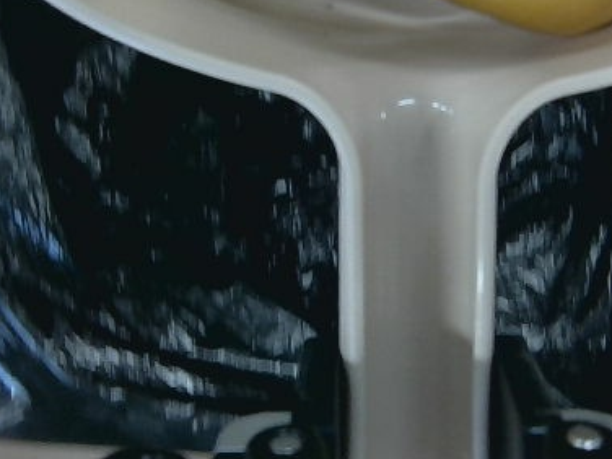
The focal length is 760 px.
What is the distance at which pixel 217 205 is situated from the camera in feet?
0.993

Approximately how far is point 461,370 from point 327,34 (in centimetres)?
8.8

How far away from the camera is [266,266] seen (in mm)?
307

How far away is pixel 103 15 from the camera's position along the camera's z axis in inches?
6.03

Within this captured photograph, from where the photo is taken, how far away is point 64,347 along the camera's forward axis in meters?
0.314

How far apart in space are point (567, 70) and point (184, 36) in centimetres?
7.9

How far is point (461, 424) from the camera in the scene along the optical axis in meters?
0.154

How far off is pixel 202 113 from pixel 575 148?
5.68 inches

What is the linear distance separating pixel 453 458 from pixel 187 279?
6.81 inches

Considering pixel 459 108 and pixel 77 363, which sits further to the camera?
pixel 77 363

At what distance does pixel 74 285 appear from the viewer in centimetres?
30.9

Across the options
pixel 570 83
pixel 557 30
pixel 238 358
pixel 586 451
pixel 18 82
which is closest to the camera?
pixel 586 451

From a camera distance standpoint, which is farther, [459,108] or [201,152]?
[201,152]

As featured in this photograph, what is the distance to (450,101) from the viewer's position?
156mm

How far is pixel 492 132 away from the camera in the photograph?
148mm

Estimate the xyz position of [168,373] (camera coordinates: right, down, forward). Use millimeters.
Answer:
(-55, 58, 316)

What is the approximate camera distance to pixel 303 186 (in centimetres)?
30.0

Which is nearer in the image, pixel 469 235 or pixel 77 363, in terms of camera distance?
pixel 469 235

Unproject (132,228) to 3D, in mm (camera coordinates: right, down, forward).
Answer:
(-68, 0, 306)

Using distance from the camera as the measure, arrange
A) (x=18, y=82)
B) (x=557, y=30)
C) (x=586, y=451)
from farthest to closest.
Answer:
(x=18, y=82), (x=557, y=30), (x=586, y=451)

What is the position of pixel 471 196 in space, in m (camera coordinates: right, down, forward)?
(0.033, -0.007, 0.151)

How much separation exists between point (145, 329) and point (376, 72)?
0.186 metres

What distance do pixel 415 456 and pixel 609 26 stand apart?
0.351ft
